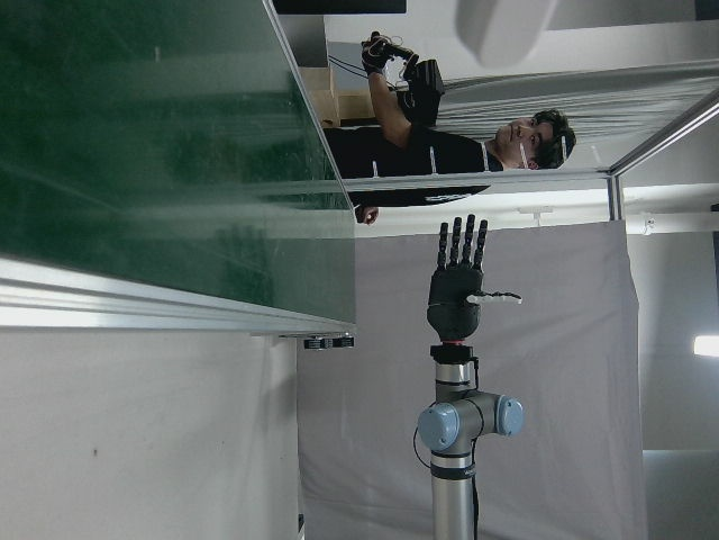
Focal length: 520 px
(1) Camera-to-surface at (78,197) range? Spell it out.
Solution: Seventeen centimetres
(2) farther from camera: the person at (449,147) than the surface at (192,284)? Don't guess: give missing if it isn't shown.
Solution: Yep
